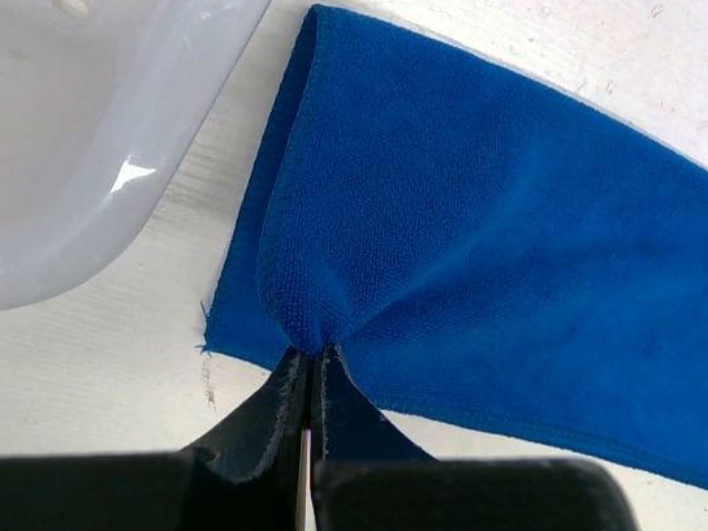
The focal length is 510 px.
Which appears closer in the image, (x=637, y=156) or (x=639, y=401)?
(x=637, y=156)

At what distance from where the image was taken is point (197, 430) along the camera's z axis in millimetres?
236

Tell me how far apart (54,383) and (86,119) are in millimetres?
115

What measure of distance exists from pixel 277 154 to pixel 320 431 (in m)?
0.13

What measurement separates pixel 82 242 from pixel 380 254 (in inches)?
4.52

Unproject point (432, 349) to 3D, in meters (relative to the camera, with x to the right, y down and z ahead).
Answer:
(0.035, 0.038, 0.229)

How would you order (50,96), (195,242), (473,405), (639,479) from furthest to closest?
(639,479)
(473,405)
(195,242)
(50,96)

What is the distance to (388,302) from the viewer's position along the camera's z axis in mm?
209

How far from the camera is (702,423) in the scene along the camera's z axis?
0.940 feet

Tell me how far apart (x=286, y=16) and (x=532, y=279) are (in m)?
0.14

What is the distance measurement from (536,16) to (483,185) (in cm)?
6.4

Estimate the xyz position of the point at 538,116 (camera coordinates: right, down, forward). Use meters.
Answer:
(0.071, -0.058, 0.196)

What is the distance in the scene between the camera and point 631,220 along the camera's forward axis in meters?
0.22

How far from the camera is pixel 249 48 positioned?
17.5cm

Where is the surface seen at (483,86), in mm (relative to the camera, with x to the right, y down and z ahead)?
(48, -67, 189)

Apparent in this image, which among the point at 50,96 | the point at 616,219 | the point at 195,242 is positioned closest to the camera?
the point at 50,96

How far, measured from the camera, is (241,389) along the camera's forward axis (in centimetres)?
23.1

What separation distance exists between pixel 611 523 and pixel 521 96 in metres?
0.19

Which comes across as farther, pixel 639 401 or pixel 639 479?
pixel 639 479

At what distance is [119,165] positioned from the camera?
0.601ft

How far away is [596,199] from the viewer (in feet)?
0.70

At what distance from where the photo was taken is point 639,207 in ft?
0.72

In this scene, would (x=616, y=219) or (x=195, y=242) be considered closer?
(x=195, y=242)
